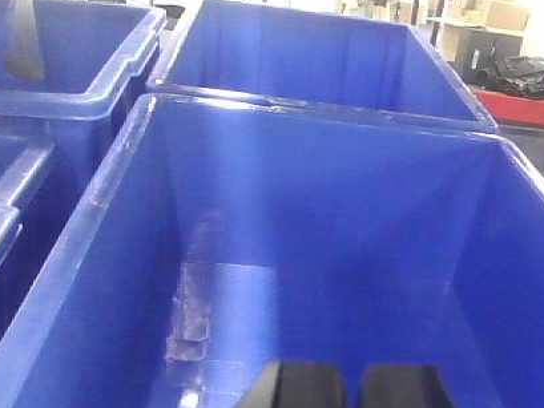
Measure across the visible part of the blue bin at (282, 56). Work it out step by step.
Physical size ≈ 34.7 cm
Opposite edges: (170, 43), (458, 78)
Size in pixels = √((458 - 170)² + (78 - 43)²) = 290 px
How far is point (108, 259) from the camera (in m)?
0.413
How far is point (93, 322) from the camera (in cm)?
38.4
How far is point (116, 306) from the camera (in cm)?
44.2
